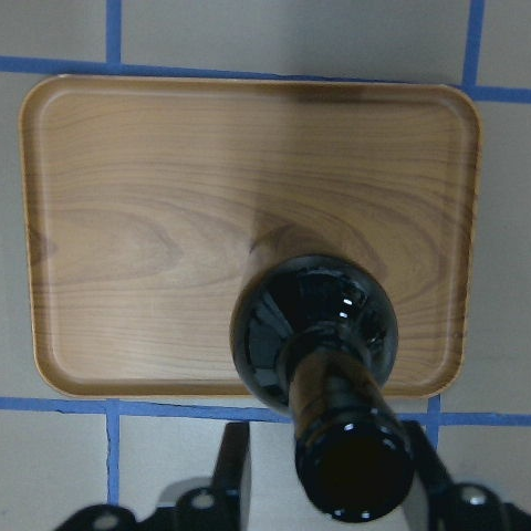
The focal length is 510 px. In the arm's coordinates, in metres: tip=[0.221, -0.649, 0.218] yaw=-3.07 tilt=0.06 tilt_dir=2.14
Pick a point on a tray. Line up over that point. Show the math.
Tray: at (147, 221)
Where the gripper would land: (290, 298)
Offset right in the image ≈ -0.099 m
Offset up in the image ≈ 0.058 m
Image right, in the arm's axes = (cos(yaw), sin(yaw)) = (cos(-3.07), sin(-3.07)) = (-0.997, -0.072)
Image up, in the arm's axes = (-sin(yaw), cos(yaw)) = (0.072, -0.997)
Move = offset right × image right + offset up × image up = -0.099 × (-0.997, -0.072) + 0.058 × (0.072, -0.997) = (0.103, -0.051) m
New position = tip + move = (0.221, -0.649) + (0.103, -0.051) = (0.324, -0.700) m
Length of the move = √(0.103² + (-0.051)²) = 0.115 m
Lined up before the move (within 0.02 m)? 0.115 ≥ 0.02, so no
